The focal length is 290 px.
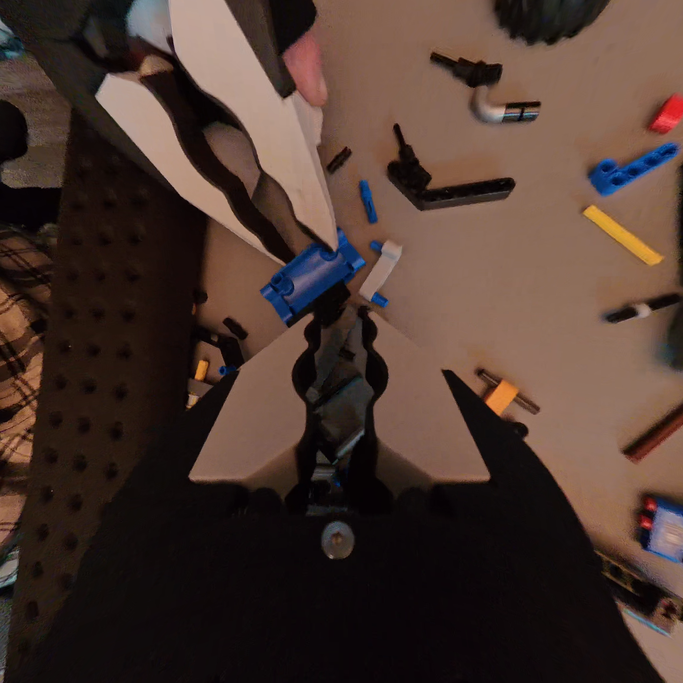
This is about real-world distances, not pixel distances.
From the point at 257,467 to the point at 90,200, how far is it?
0.672ft

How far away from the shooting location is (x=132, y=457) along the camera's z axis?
15.4cm

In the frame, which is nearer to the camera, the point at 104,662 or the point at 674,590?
the point at 104,662

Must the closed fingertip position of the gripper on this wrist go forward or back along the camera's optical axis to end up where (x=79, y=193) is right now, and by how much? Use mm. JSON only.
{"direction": "forward", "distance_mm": 23}

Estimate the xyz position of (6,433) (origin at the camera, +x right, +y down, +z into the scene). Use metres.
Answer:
(-0.220, 0.060, 0.189)

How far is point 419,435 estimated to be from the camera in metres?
0.07

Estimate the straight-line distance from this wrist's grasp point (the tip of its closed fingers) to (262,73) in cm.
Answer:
9.8

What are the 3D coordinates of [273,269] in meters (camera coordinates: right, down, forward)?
(-0.041, -0.043, 0.171)

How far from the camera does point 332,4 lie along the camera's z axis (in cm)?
17.5

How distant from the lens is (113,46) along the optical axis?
10.4cm

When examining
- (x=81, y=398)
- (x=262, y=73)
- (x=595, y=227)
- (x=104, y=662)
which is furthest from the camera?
(x=81, y=398)

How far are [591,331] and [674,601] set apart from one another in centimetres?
10.9

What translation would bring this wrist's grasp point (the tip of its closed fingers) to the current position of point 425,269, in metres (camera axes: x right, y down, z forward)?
(0.045, -0.024, 0.003)

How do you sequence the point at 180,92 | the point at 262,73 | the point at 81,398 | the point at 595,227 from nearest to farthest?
the point at 262,73, the point at 180,92, the point at 595,227, the point at 81,398

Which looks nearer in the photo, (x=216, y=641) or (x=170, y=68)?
(x=216, y=641)

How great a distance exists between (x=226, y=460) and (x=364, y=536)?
0.115 feet

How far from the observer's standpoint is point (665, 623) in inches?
4.41

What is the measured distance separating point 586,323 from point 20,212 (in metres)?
0.69

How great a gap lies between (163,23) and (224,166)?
1.90 inches

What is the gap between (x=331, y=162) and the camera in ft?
0.54

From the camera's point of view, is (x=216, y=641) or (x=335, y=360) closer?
(x=216, y=641)

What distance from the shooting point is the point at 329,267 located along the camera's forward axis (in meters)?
0.16

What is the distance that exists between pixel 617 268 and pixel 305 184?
0.15 m

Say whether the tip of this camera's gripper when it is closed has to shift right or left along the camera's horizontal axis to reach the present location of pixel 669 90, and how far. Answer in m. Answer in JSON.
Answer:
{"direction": "right", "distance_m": 0.159}

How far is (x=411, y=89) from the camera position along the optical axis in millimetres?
163

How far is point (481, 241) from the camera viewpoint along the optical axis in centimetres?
15.1

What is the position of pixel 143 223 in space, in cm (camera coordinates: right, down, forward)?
(-11.3, -6.7, 16.3)
